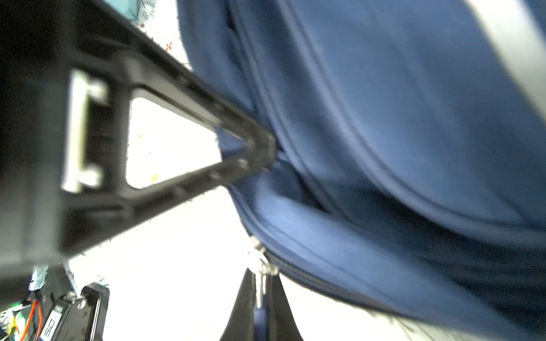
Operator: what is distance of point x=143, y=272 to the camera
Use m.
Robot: 0.188
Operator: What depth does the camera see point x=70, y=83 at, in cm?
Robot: 4.6
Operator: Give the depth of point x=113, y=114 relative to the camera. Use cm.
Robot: 5.5
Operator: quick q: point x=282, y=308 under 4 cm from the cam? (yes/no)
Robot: No.
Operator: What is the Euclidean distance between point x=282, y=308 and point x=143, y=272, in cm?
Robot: 18.3
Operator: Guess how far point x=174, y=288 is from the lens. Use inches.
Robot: 6.9
